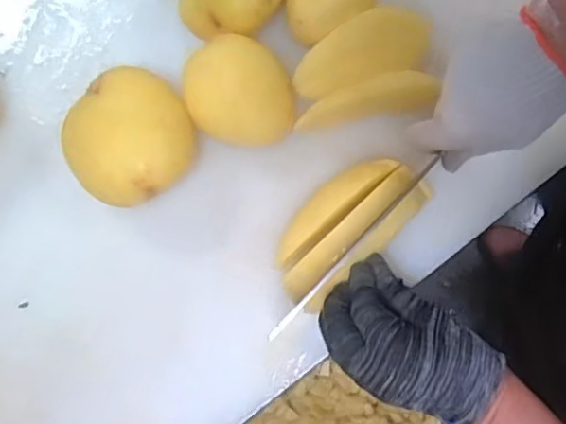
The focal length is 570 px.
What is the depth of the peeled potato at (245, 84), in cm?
46.6
